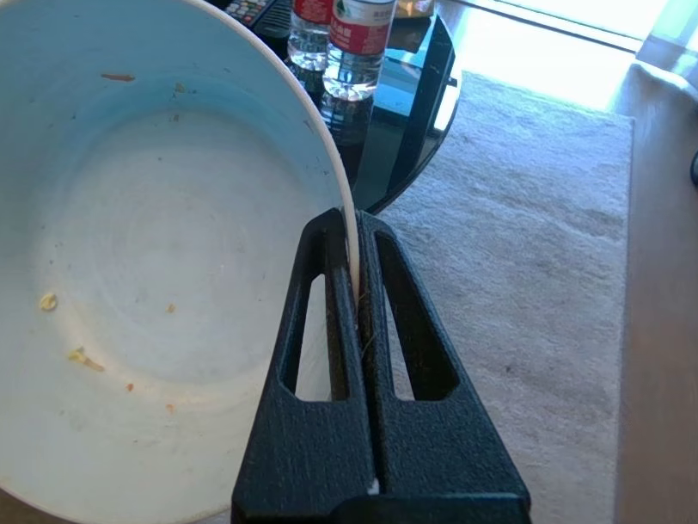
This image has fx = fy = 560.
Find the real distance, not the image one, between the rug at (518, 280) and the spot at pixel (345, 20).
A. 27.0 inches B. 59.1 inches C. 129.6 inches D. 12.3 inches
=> A
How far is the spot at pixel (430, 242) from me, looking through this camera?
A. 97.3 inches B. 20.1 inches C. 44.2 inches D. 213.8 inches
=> C
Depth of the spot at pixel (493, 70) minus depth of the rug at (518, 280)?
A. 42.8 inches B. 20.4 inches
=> B
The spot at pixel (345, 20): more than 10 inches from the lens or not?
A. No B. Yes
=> B
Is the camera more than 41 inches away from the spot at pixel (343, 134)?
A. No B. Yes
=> A
